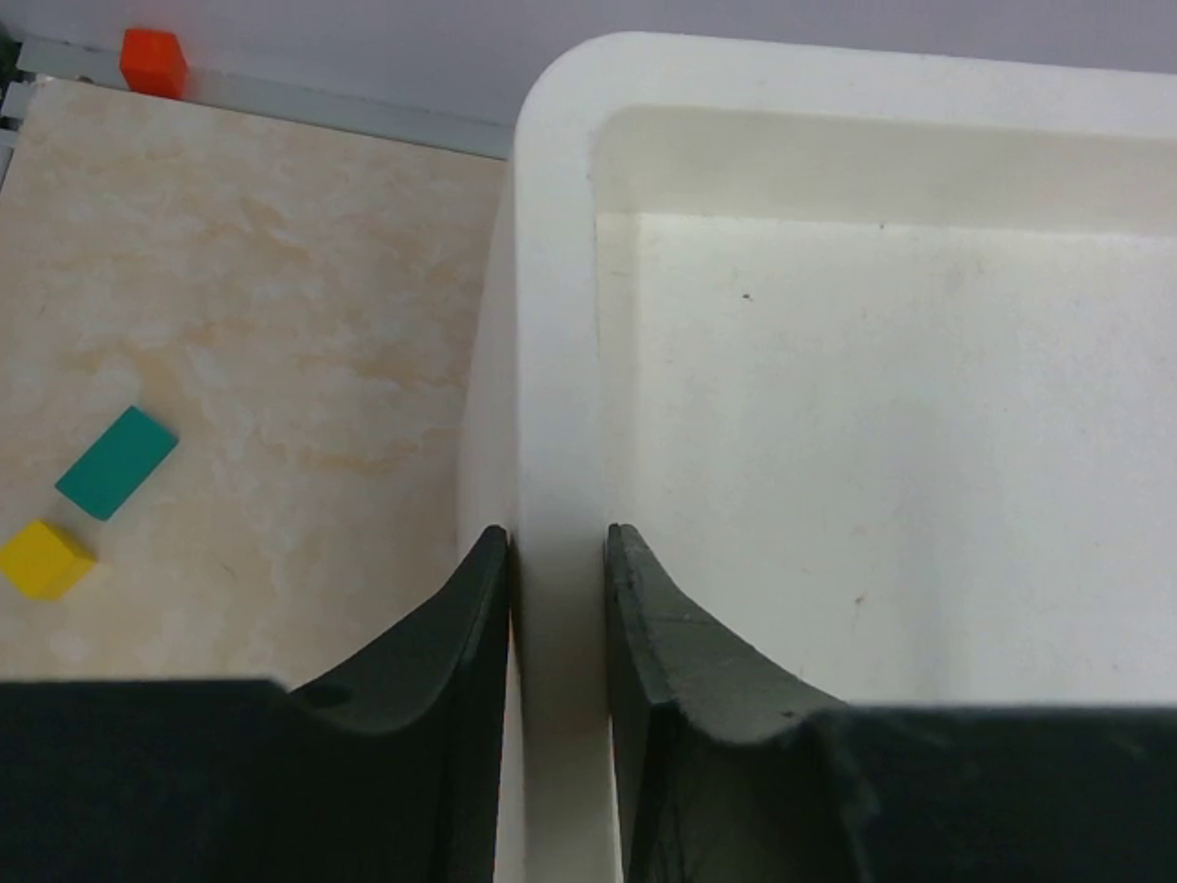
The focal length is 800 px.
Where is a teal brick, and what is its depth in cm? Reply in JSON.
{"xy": [118, 462], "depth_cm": 36.8}
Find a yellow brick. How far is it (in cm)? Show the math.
Position in the image: (45, 558)
Opposite edges: (18, 534), (70, 586)
Apparent size = √((70 - 18)² + (586 - 534)²) = 74 px
Physical size ≈ 3.1 cm
Depth = focal length · physical size / apparent size = 800 · 3.1 / 74 = 33.5 cm
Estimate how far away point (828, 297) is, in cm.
18.4
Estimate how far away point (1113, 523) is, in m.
0.18
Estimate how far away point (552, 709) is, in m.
0.13
